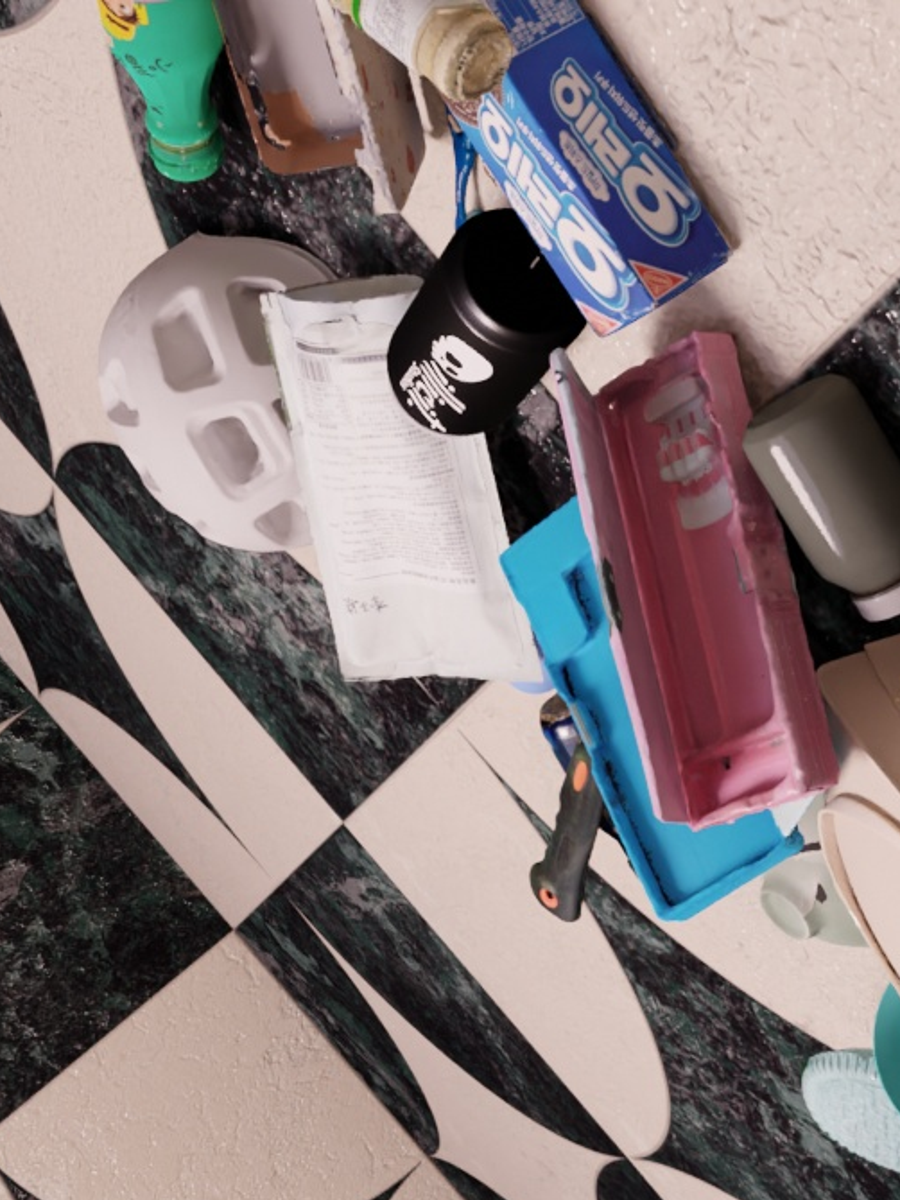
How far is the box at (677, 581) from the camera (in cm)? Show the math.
Edges: (646, 360), (753, 814)
True size ≈ 22.2 cm
Apparent size = √((753 - 646)² + (814 - 360)²) = 466 px
Focal length ≈ 1650 px
Depth = focal length × true size / apparent size = 1650 × 22.2 / 466 = 78.6 cm
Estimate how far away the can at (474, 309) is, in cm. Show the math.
Edges: (542, 252), (407, 413)
True size ≈ 11.3 cm
Apparent size = √((542 - 407)² + (413 - 252)²) = 210 px
Depth = focal length × true size / apparent size = 1650 × 11.3 / 210 = 88.8 cm
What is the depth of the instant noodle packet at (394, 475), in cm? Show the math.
Edges: (350, 279), (443, 678)
True size ≈ 25.8 cm
Apparent size = √((443 - 350)² + (678 - 279)²) = 410 px
Depth = focal length × true size / apparent size = 1650 × 25.8 / 410 = 103.8 cm
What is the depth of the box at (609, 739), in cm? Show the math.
Edges: (512, 543), (740, 887)
True size ≈ 22.4 cm
Apparent size = √((740 - 512)² + (887 - 543)²) = 413 px
Depth = focal length × true size / apparent size = 1650 × 22.4 / 413 = 89.5 cm
